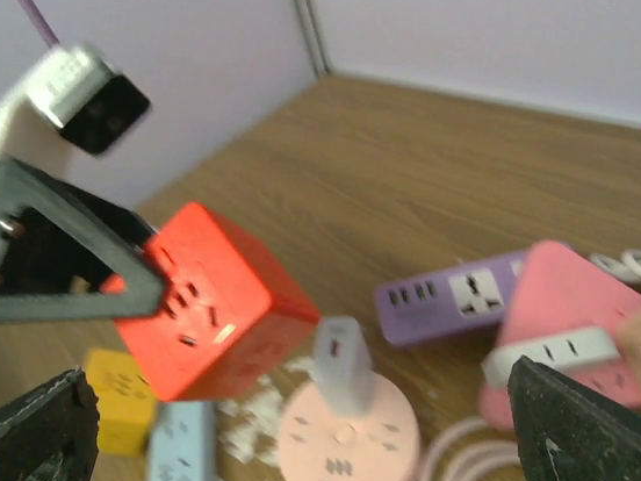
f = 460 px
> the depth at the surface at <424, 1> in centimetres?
62.1 cm
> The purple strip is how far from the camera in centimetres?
36.4 cm
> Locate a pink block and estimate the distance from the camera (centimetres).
<560, 299>, 31.6 cm
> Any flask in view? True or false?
False
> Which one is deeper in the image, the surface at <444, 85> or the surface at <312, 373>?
The surface at <444, 85>
